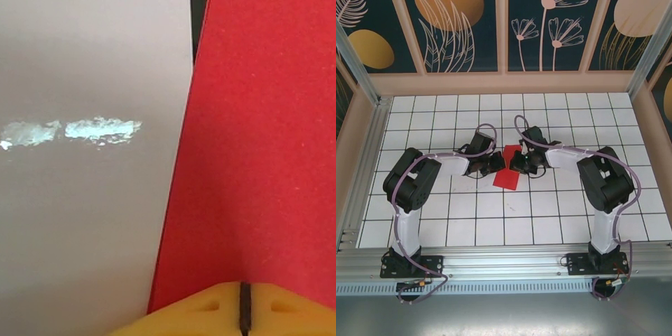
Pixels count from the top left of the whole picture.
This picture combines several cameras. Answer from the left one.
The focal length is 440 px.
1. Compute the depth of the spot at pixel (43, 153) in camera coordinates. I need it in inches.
Its depth is about 2.9 inches.
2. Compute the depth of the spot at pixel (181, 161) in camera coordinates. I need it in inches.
Its depth is about 3.4 inches.
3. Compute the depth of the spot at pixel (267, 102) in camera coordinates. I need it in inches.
Its depth is about 3.5 inches.
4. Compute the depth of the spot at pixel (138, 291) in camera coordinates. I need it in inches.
Its depth is about 3.3 inches.
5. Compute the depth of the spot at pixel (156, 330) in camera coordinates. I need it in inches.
Its depth is about 2.9 inches.
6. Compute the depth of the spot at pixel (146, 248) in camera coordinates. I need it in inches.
Its depth is about 3.3 inches.
